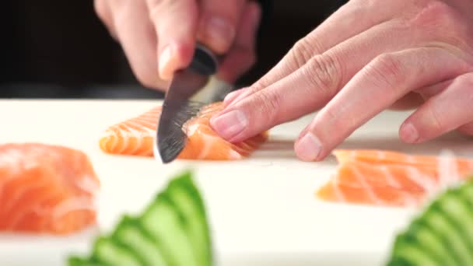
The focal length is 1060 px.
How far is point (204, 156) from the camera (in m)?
0.474
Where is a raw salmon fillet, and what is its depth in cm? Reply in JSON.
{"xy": [194, 130], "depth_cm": 48.4}
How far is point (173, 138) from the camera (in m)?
0.475
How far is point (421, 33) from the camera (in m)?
0.528
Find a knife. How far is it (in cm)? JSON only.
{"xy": [187, 101], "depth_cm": 53.7}
